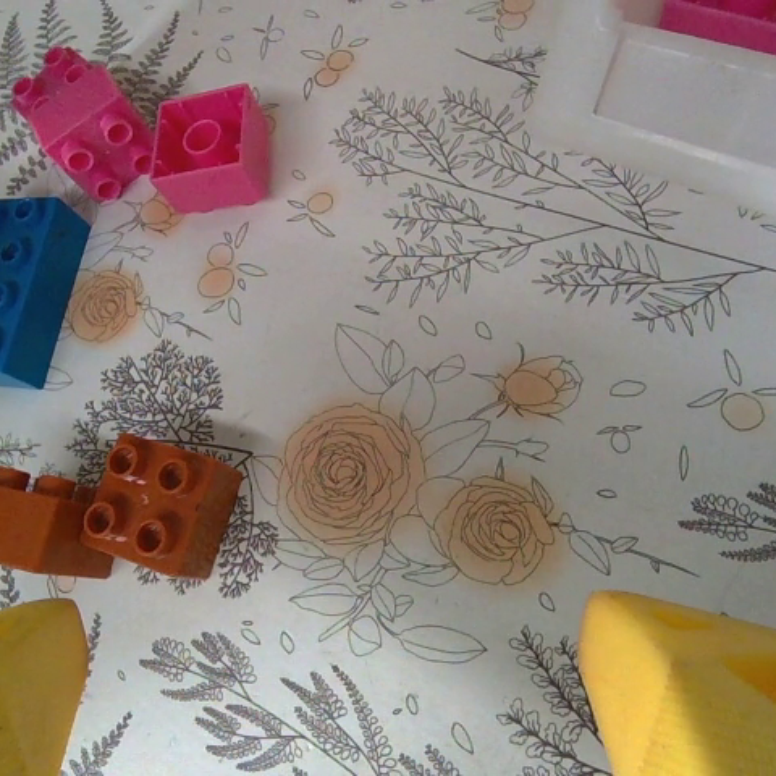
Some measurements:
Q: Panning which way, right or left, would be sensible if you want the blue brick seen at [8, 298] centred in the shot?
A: left
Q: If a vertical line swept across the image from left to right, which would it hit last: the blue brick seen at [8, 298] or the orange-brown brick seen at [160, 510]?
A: the orange-brown brick
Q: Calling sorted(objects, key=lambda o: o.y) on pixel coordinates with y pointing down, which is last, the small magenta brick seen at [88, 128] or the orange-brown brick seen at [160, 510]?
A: the orange-brown brick
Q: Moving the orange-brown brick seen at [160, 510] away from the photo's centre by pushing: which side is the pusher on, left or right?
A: right
